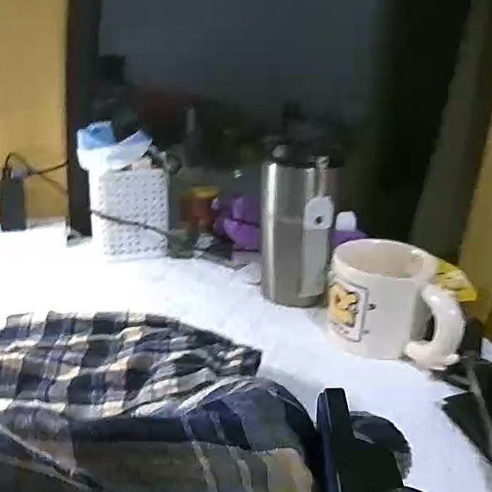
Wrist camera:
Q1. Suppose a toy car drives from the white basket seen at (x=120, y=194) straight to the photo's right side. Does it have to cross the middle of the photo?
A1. yes

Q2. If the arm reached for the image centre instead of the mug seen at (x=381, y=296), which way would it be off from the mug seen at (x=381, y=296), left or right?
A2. left

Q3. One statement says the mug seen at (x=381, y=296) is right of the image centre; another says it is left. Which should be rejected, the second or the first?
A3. the second

